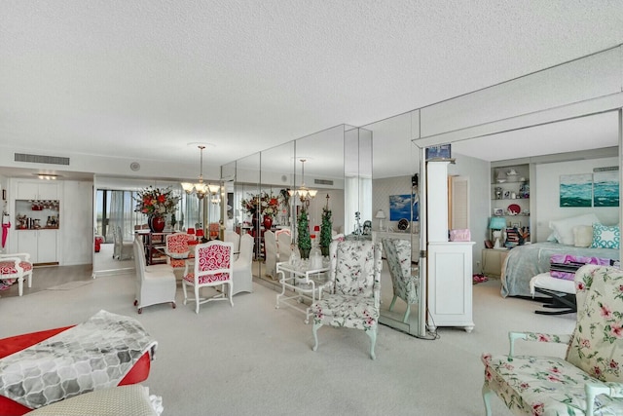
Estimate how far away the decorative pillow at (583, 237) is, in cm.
441.4
